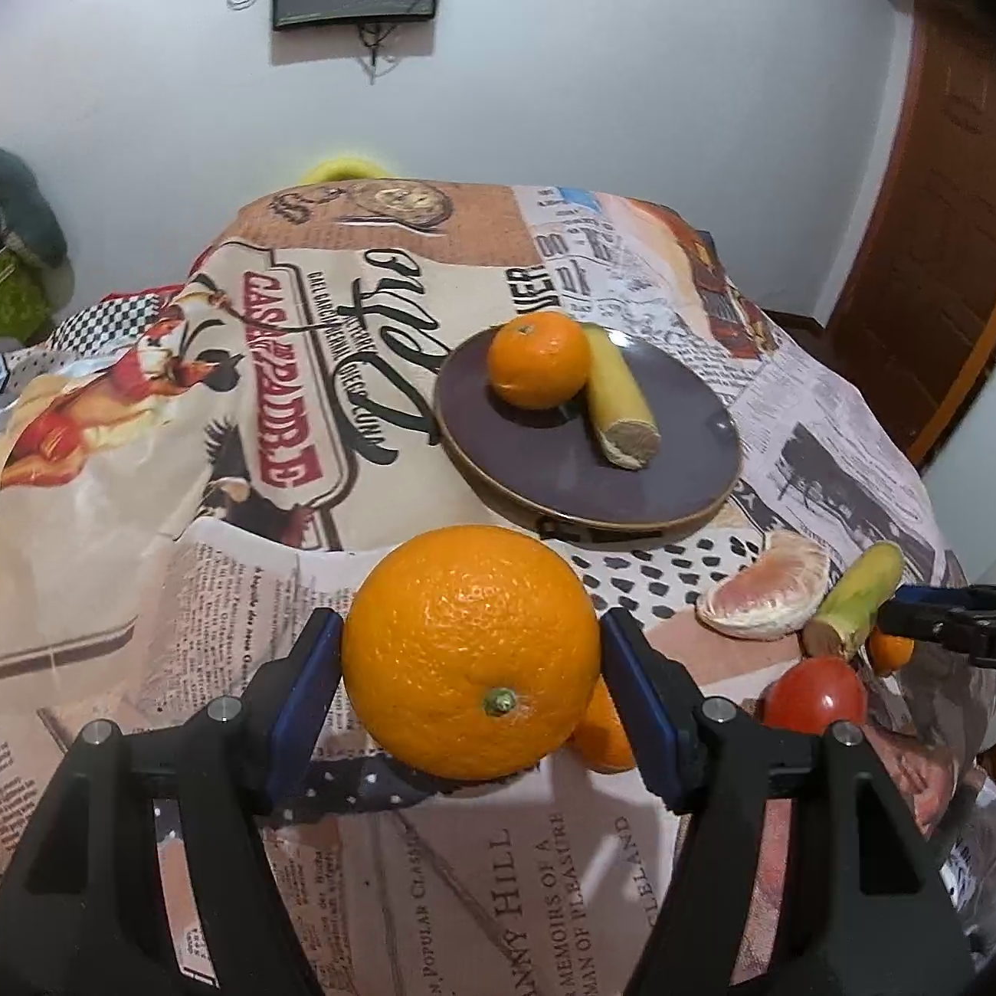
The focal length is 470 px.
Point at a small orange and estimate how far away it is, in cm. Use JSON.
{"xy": [538, 358], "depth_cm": 25.5}
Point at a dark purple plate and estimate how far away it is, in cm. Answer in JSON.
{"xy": [542, 458], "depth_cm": 26.1}
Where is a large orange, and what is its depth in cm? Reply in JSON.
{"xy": [470, 648], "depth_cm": 9.2}
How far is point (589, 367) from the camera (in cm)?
27.2
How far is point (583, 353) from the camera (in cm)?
26.6
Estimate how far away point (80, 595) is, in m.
0.179
